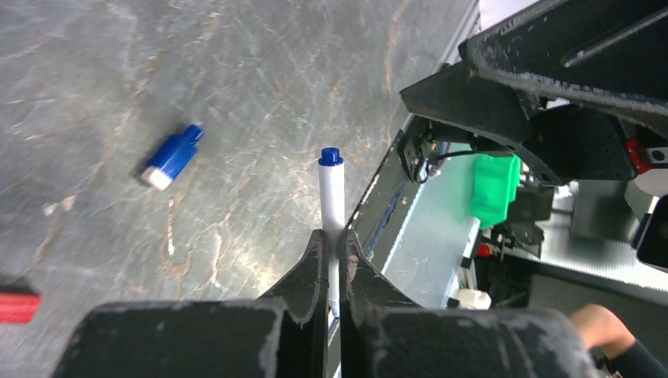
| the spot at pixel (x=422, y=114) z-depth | 20.5 centimetres. |
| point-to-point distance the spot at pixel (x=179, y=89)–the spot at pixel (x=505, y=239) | 403.3 centimetres. |
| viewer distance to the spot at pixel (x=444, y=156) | 56.1 centimetres. |
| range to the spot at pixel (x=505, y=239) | 369.7 centimetres. |
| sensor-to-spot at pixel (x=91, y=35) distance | 15.2 centimetres. |
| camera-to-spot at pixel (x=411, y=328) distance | 3.2 centimetres. |
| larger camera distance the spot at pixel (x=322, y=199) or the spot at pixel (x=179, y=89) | The spot at pixel (x=179, y=89). |
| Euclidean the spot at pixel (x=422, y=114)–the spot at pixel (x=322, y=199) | 10.2 centimetres. |
